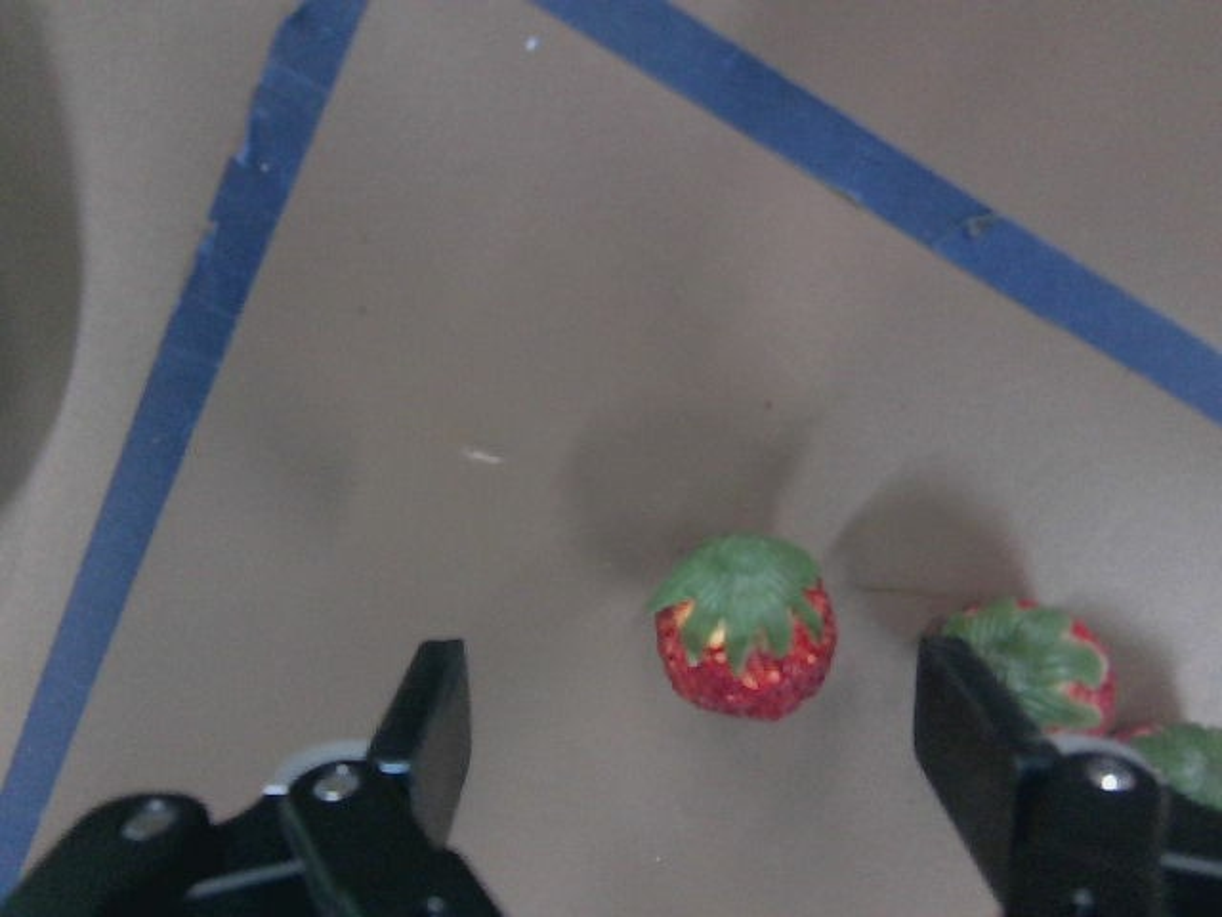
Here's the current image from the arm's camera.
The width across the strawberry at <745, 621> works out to 3 cm.
